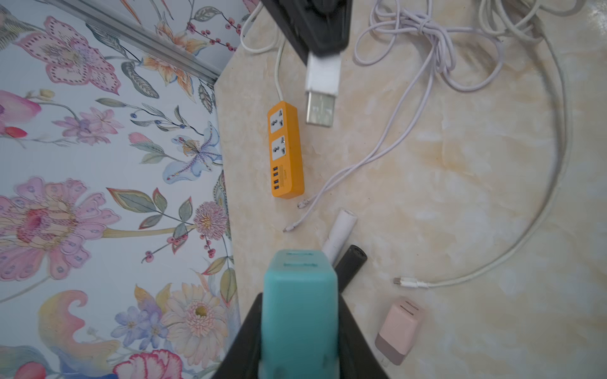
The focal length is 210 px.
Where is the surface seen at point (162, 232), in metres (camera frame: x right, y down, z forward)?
(-0.277, 0.090, 0.426)

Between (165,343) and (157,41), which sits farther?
(157,41)

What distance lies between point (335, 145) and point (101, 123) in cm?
47.9

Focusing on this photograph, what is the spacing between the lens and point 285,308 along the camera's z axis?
68mm

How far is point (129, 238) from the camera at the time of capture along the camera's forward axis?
385 mm

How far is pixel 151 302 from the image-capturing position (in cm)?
36.7

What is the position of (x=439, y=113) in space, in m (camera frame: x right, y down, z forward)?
(0.153, -0.073, 0.234)

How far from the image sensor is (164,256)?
0.410m

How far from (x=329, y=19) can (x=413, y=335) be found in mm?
235

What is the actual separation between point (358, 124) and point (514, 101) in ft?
0.512

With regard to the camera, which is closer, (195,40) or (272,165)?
(272,165)

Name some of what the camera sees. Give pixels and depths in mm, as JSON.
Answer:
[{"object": "teal adapter", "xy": [300, 295], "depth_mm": 68}, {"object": "USB plug", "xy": [321, 85], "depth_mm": 88}, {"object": "orange power strip", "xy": [285, 151], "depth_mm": 354}]

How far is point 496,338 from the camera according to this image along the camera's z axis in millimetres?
182

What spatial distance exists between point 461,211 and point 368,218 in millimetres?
98

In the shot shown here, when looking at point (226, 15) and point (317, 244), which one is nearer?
point (317, 244)

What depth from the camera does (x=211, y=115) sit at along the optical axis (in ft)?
2.188

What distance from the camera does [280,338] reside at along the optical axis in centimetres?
6.7

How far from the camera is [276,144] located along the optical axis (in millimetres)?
372
